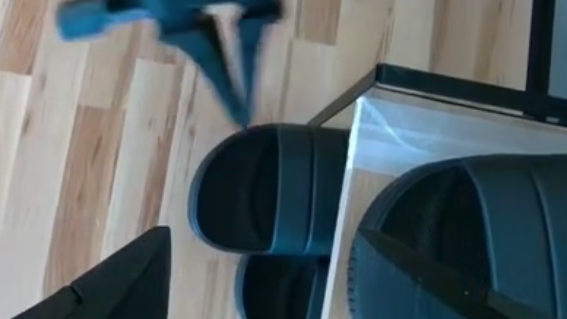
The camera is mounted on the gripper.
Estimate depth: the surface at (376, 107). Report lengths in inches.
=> 11.3 in
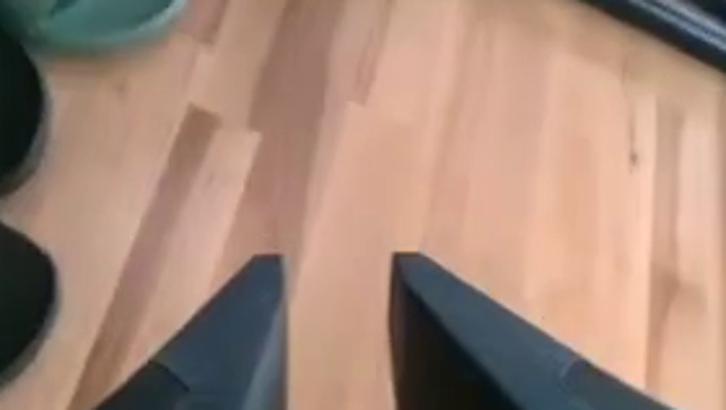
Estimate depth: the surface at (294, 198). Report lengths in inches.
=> 18.5 in
